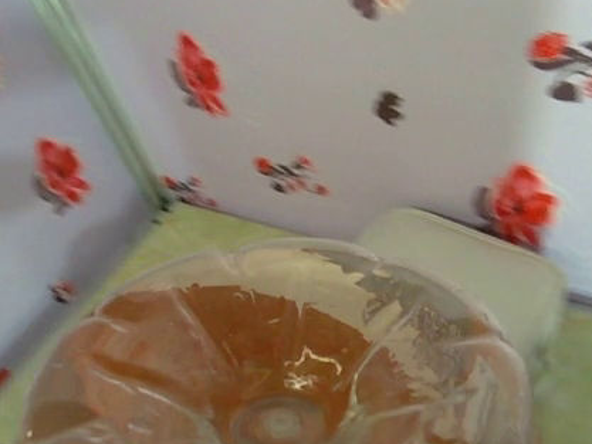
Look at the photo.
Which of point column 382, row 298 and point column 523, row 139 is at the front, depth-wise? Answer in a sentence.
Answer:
Of point column 382, row 298 and point column 523, row 139, the one in front from the camera's view is point column 382, row 298.
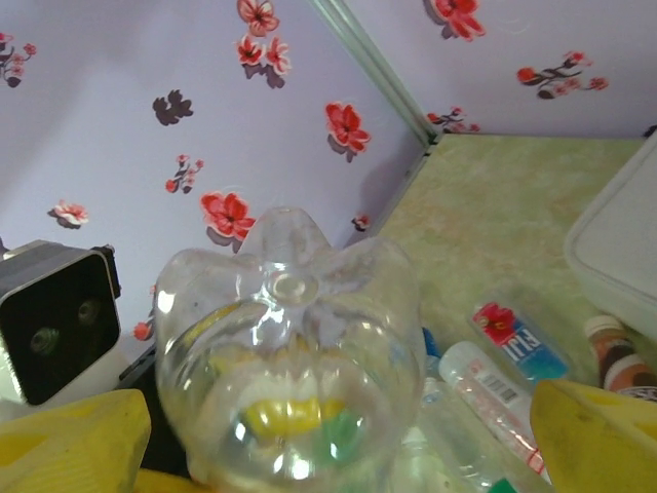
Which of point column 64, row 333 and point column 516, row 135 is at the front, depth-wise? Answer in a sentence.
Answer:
Of point column 64, row 333 and point column 516, row 135, the one in front from the camera's view is point column 64, row 333.
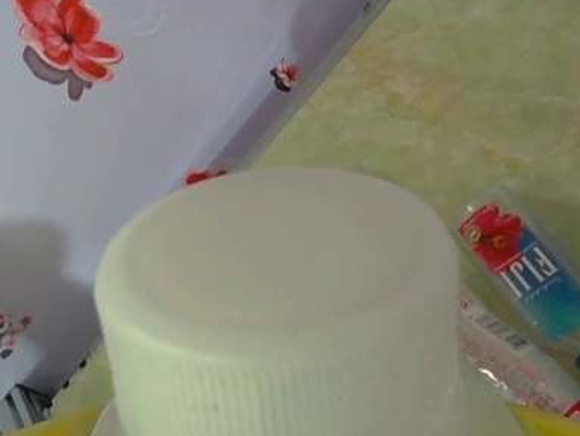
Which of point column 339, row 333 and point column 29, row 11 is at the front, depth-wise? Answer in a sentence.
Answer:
Of point column 339, row 333 and point column 29, row 11, the one in front from the camera's view is point column 339, row 333.
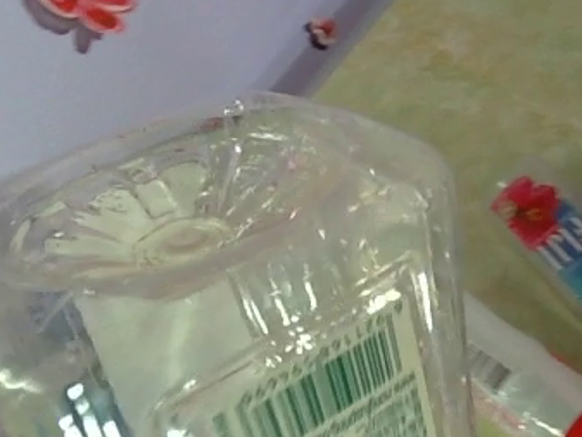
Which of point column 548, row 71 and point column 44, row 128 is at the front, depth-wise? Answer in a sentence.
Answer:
Of point column 548, row 71 and point column 44, row 128, the one in front from the camera's view is point column 548, row 71.
